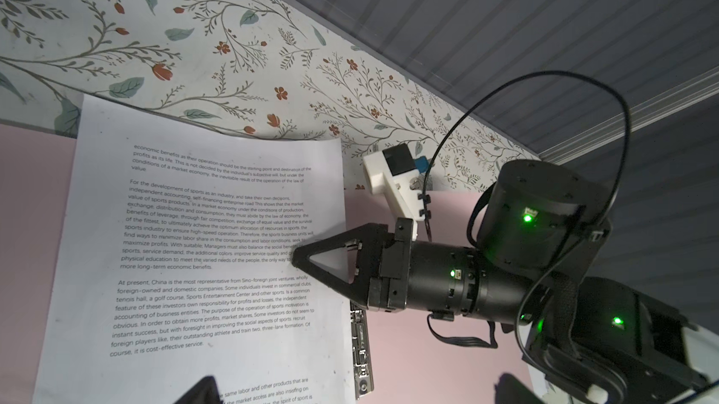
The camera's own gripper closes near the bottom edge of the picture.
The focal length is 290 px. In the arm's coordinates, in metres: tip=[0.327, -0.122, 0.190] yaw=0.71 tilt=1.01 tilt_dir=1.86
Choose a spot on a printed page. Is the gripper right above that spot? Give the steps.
Printed page: at (184, 299)
Where the gripper would land: (233, 378)
Error right in the picture ~ -0.045 m
Error up in the picture ~ 0.054 m
Picture right, in the arm's axes = (cos(yaw), sin(yaw)) = (cos(0.71), sin(0.71)) = (0.758, 0.652)
Picture up, in the arm's axes = (-sin(yaw), cos(yaw)) = (-0.652, 0.758)
Move = error right * picture right + error up * picture up = -0.045 * (0.758, 0.652) + 0.054 * (-0.652, 0.758) = (-0.069, 0.012) m
Target = tip + move = (0.327, -0.122) + (-0.069, 0.012) = (0.258, -0.110) m
Length of the move = sqrt((-0.069)**2 + 0.012**2) = 0.070 m
Lined up (within 0.02 m)? 0.070 >= 0.02, so no
